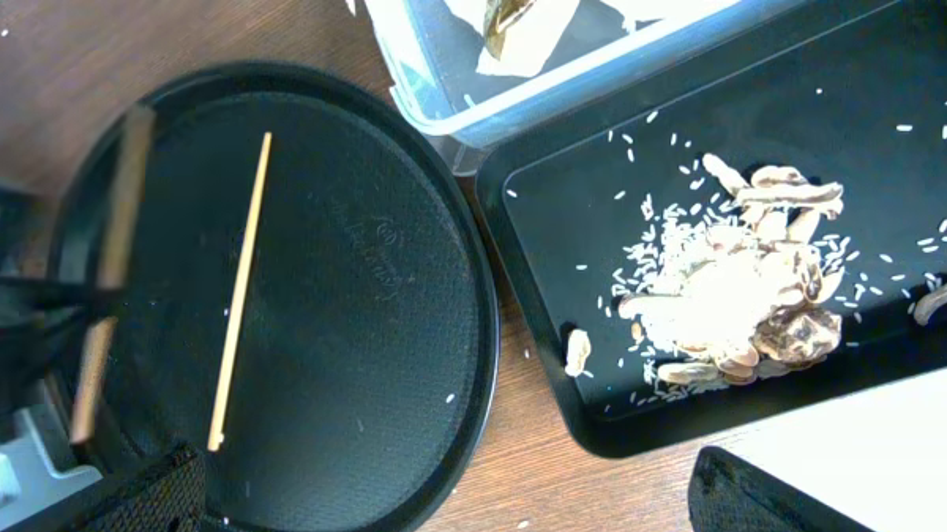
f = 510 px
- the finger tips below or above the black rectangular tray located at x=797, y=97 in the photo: below
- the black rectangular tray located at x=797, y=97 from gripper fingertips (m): 0.307
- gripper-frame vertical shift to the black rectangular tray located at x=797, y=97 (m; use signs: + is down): -0.048
